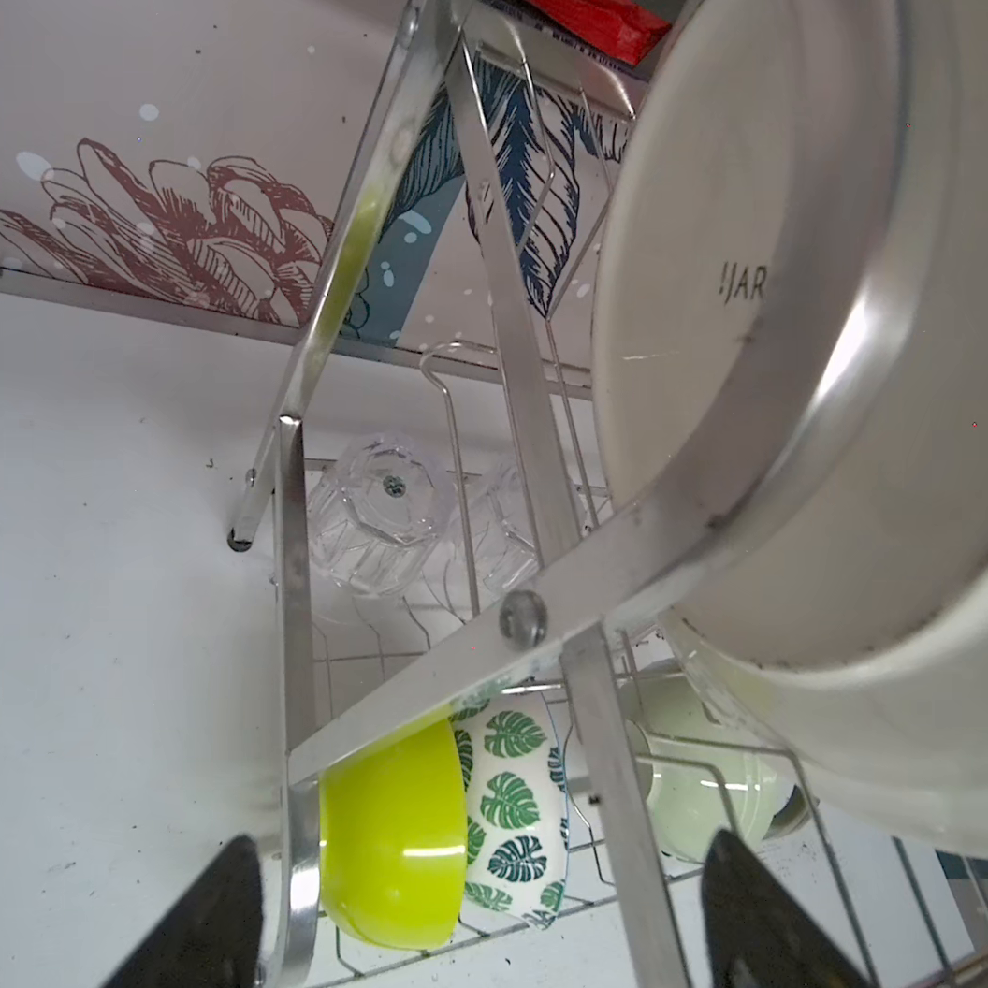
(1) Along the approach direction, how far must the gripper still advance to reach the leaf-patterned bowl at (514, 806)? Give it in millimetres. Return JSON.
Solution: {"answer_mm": 137}
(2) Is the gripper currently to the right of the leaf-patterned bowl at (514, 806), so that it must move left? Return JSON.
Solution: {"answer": false}
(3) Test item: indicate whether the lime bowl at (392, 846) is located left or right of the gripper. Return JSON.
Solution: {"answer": "left"}
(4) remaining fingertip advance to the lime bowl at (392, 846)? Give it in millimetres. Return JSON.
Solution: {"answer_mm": 112}
